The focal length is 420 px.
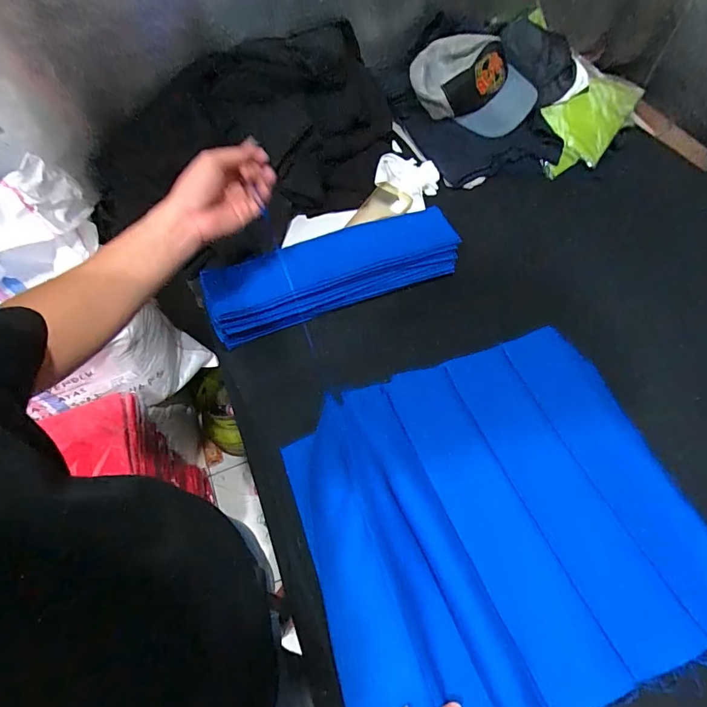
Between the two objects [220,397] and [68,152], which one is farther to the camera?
[220,397]

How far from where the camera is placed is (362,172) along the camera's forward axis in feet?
2.724

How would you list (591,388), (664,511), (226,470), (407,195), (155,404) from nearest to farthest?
(664,511)
(591,388)
(407,195)
(155,404)
(226,470)

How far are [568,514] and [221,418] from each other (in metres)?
0.980

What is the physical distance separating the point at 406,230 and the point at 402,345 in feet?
1.507

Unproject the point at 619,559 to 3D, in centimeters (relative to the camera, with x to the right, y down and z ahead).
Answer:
(32.7, 25.4, 51.7)

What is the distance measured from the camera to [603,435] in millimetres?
577

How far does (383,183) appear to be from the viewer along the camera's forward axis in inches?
33.28

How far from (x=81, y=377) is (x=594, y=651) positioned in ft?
3.176

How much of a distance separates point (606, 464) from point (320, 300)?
475 millimetres

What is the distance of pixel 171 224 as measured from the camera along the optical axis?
1.576ft

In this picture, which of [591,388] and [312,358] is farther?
[312,358]

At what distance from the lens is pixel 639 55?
1.144m

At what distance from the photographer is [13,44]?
0.759 metres

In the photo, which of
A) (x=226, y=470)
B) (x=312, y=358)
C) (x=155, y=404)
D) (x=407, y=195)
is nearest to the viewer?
(x=407, y=195)

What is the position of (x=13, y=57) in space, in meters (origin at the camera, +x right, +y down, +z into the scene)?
(-0.624, -0.542, 0.771)

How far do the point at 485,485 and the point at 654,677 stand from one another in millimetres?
248

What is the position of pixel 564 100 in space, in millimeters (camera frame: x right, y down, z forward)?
(434, -521, 889)

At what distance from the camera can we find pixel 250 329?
70.5 cm

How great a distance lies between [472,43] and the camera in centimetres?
84.7

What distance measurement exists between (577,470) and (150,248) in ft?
2.012

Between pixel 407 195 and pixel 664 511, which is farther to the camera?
pixel 407 195

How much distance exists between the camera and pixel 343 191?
84.2 centimetres
